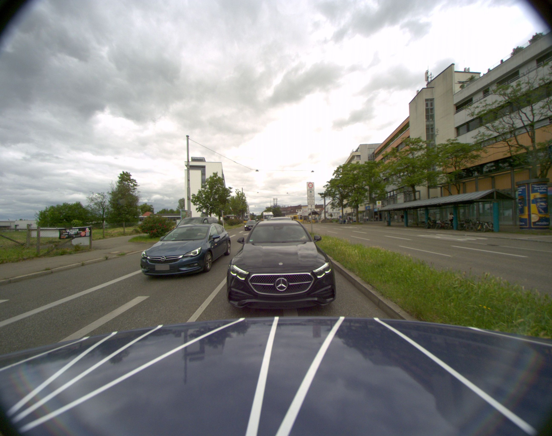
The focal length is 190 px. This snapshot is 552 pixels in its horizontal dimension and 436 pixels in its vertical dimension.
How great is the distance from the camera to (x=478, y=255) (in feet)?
28.8

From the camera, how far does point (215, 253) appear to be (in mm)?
6557

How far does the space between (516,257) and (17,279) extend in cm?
1822

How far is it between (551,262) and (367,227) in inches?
937

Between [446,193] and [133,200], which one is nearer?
[446,193]

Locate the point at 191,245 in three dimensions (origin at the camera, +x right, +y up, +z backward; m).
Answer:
(-2.56, -0.75, -5.83)

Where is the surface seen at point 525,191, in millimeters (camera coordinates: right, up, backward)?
(19352, 2269, -15101)

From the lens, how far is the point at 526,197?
15069mm

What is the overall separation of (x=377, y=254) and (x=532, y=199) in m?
18.6

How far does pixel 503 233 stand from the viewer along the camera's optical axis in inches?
641

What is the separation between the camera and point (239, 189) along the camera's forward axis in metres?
55.7

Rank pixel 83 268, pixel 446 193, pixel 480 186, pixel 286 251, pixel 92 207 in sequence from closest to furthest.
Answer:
pixel 286 251 < pixel 83 268 < pixel 480 186 < pixel 446 193 < pixel 92 207

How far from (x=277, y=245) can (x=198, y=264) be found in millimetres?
2195

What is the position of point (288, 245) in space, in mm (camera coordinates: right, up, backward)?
(298, -704, -5279)

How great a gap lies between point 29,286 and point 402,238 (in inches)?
803

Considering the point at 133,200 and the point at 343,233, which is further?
the point at 133,200

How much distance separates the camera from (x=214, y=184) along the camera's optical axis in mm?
27498

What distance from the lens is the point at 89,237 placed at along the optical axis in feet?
33.3

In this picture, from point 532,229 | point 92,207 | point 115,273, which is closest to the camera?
point 115,273

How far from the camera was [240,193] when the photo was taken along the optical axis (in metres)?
54.4

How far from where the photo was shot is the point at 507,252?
31.1 feet

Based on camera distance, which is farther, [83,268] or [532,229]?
[532,229]

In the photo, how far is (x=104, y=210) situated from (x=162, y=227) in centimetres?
4272
